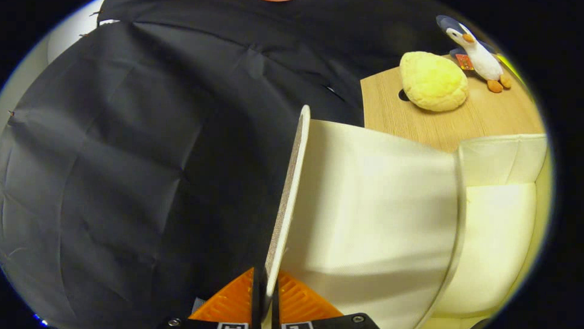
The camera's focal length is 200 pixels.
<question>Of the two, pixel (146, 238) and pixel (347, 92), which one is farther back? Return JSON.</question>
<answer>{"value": "pixel (347, 92)"}</answer>
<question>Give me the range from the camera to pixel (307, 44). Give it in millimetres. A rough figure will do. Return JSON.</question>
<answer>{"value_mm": 666}</answer>
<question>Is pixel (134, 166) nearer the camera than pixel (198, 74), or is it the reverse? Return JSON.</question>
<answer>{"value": "pixel (134, 166)"}</answer>
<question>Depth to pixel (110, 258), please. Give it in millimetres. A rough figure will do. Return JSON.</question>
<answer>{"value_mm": 352}</answer>
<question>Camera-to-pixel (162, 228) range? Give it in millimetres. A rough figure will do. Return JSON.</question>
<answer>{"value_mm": 493}</answer>
